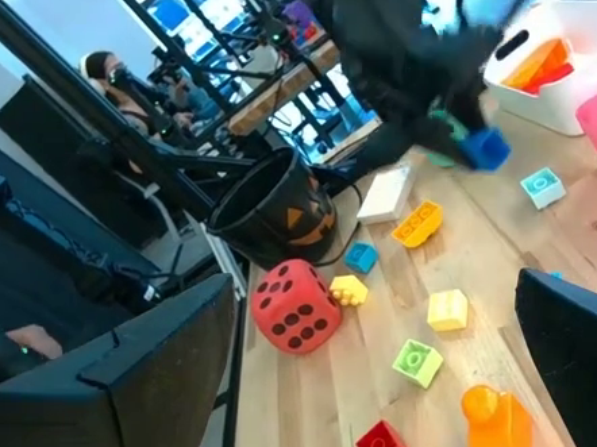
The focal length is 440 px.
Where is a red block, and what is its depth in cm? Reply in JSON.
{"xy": [293, 304], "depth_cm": 49.2}
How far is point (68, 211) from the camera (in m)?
3.302
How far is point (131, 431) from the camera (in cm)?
6.3
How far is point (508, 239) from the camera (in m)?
0.460
